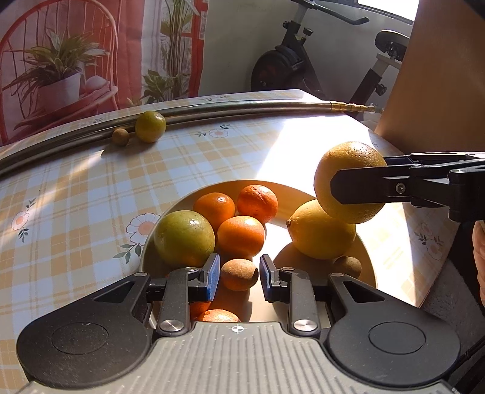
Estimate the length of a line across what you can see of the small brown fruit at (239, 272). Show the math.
True span ≈ 2.3 cm
Endpoints: (239, 258), (239, 291)
Span in pixels = 291 - 258 = 33 px
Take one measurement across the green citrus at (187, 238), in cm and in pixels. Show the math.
True span ≈ 4.6 cm
Endpoints: (153, 240), (215, 237)
Span in pixels = √((215 - 153)² + (240 - 237)²) = 62 px
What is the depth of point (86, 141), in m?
0.283
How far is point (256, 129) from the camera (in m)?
0.382
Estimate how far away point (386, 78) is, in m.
0.705
